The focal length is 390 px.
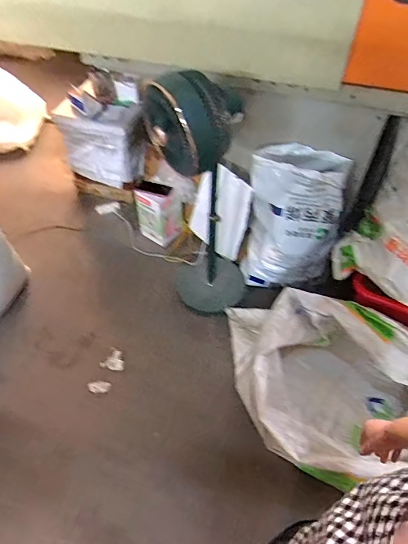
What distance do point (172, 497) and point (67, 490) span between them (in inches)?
13.61

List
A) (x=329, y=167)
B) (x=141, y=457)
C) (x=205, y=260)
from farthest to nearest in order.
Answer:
(x=205, y=260) → (x=329, y=167) → (x=141, y=457)

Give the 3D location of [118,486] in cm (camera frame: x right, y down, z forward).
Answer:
(-28.7, 71.9, 132.2)

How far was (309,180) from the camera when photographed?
1396 millimetres

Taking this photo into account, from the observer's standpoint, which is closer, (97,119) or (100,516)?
(100,516)

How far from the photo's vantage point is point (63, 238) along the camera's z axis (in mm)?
2008

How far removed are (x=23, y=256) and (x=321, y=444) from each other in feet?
5.02

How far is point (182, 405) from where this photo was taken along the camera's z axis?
4.887 ft

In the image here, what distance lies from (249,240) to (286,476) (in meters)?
0.94

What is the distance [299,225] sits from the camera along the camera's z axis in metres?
1.52

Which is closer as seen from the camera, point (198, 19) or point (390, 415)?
point (198, 19)

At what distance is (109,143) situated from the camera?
6.310ft

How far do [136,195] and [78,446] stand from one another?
1077 millimetres

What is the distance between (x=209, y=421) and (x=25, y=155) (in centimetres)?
200.1

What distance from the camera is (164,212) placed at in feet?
6.01

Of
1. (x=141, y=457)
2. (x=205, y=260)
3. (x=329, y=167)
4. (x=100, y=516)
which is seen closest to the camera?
(x=100, y=516)

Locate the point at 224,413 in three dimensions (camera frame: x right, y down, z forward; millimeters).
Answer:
(76, 522, 1456)

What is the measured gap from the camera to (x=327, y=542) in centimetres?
30.6

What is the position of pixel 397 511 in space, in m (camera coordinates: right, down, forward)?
(0.132, 0.164, 0.269)

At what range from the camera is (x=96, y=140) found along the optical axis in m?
1.94

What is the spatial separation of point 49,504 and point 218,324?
867 mm

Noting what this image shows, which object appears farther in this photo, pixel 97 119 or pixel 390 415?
pixel 97 119

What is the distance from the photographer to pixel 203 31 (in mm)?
1373
